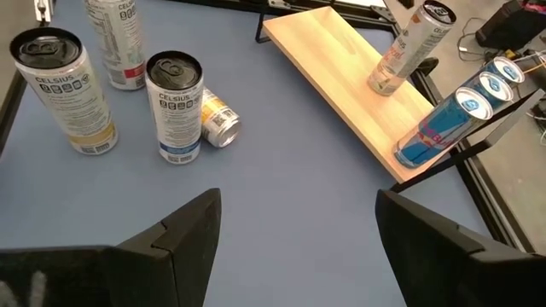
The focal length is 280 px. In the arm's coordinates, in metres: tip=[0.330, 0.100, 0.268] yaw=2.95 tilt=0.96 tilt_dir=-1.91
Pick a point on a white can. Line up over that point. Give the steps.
White can: pixel (111, 13)
Going straight down, the gripper lands at: (239, 292)
Offset right in the image ≈ -0.185 m
Offset up in the image ≈ 0.268 m
Image right, in the arm's axes = (cos(yaw), sin(yaw)) = (cos(2.95), sin(2.95)) = (-0.982, 0.190)
Image up, in the arm's axes = (-sin(yaw), cos(yaw)) = (-0.190, -0.982)
Move = offset right × image right + offset up × image up = -0.185 × (-0.982, 0.190) + 0.268 × (-0.190, -0.982) = (0.131, -0.298) m
Goal = tip + move = (0.330, 0.100) + (0.131, -0.298) = (0.461, -0.198) m
Distance to move = √(0.131² + (-0.298)²) = 0.326 m
Lined up already (within 0.02 m)? 0.326 ≥ 0.02, so no
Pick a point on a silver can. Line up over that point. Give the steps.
Silver can: pixel (429, 26)
Going straight down, the gripper lands at: (239, 292)
Offset right in the image ≈ 0.219 m
Offset up in the image ≈ 0.314 m
Image right, in the arm's axes = (cos(yaw), sin(yaw)) = (cos(2.95), sin(2.95)) = (-0.982, 0.190)
Image up, in the arm's axes = (-sin(yaw), cos(yaw)) = (-0.190, -0.982)
Move = offset right × image right + offset up × image up = 0.219 × (-0.982, 0.190) + 0.314 × (-0.190, -0.982) = (-0.275, -0.267) m
Goal = tip + move = (0.330, 0.100) + (-0.275, -0.267) = (0.055, -0.167) m
Distance to move = √((-0.275)² + (-0.267)²) = 0.383 m
Lined up already (within 0.02 m)? 0.383 ≥ 0.02, so no
